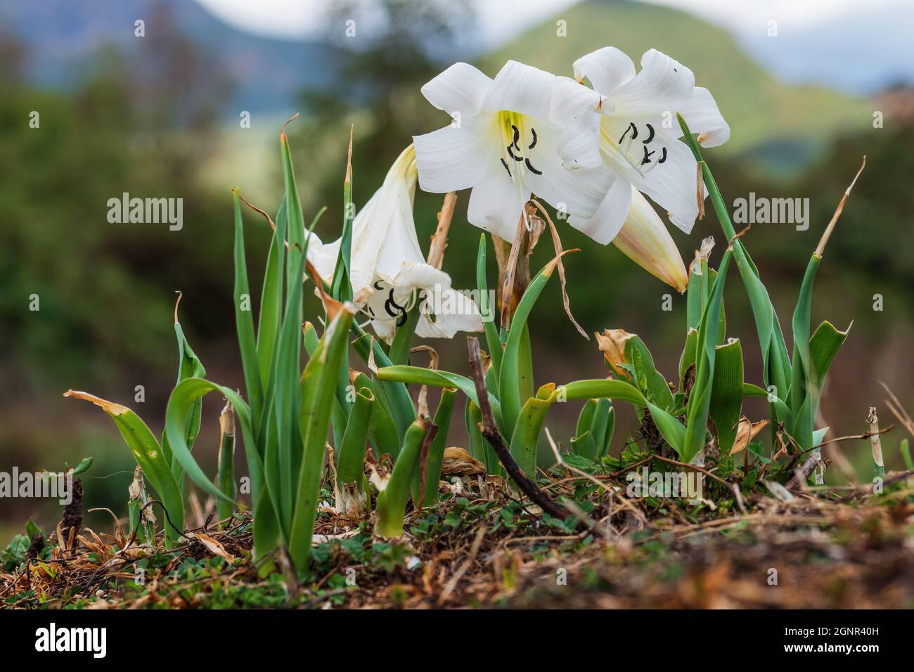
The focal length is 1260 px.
In the real world, how long is the green strap leaf at (316, 431)? Use inches. No need to be exact. Just the number. 6
What is the longest measurement of the brown stick at (499, 438)? Use inches. No need to be exact. Just the number. 5
